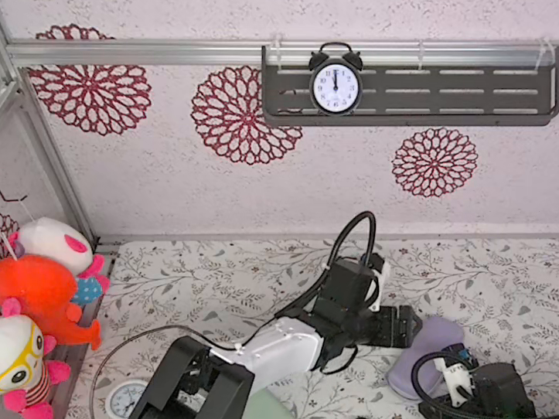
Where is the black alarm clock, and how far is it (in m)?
(336, 88), 0.920 m
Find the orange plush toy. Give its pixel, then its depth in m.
(28, 284), 0.916 m
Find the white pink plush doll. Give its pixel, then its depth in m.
(45, 237), 0.961 m
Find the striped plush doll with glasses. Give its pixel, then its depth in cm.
(5, 355), 81.3 cm
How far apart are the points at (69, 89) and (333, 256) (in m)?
0.594
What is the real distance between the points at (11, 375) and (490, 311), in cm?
82.4
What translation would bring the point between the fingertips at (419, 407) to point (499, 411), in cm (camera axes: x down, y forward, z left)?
-3.0, -18.6, -8.3
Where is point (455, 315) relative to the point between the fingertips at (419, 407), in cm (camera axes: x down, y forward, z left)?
-15.0, 15.6, -9.4
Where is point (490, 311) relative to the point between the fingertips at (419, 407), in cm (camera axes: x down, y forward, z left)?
-15.7, 14.8, -16.0
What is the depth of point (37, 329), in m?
0.869
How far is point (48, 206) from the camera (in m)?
1.146
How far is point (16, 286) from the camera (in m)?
0.897
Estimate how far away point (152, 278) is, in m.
1.176
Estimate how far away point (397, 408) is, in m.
0.989
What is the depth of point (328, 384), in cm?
101.3
